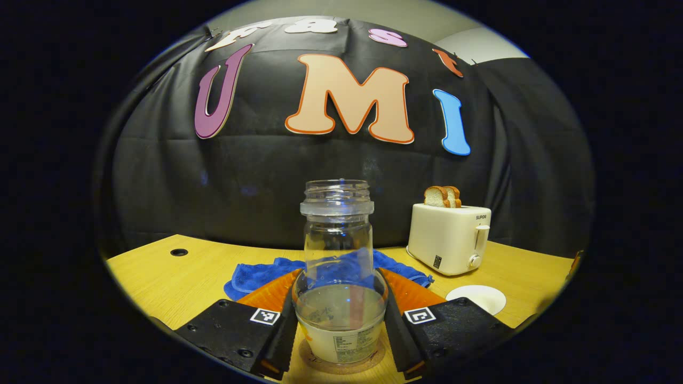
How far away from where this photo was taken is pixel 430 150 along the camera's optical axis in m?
0.437

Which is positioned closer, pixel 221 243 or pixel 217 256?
pixel 217 256

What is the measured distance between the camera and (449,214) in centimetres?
27.3

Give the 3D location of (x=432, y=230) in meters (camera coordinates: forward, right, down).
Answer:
(0.319, 0.197, 0.086)

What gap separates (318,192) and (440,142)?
52.0 cm

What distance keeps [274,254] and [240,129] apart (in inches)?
16.04

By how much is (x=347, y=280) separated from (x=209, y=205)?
1.652 feet

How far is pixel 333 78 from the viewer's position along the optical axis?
0.373 m

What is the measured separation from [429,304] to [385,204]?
0.389m

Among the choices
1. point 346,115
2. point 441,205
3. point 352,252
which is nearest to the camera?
point 352,252

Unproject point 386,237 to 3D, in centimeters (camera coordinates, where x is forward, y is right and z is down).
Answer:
(46.1, 13.1, 13.5)

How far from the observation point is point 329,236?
87 millimetres

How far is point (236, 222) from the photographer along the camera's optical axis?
0.429m

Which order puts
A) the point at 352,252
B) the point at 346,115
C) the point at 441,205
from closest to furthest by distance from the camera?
the point at 352,252
the point at 441,205
the point at 346,115

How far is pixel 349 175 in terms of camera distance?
42.3 cm

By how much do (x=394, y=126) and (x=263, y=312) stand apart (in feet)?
1.611

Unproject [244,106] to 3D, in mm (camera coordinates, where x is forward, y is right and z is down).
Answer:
(360, -265, -279)

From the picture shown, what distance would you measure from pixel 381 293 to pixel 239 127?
502 mm

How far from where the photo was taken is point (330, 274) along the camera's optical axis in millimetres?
86

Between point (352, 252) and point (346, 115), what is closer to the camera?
point (352, 252)

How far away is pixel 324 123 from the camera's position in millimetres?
394

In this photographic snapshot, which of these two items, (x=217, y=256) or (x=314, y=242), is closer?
(x=314, y=242)

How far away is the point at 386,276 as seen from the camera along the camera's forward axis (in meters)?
0.117
